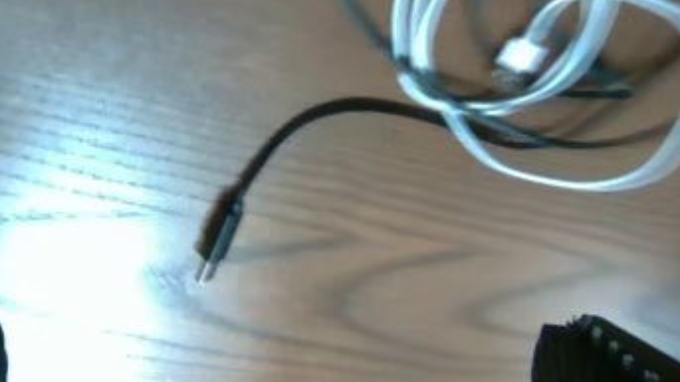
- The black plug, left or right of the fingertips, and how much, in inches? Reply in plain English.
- From here, 0.9 inches to the left.
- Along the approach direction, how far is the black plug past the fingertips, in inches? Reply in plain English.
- The black plug: 8.0 inches.
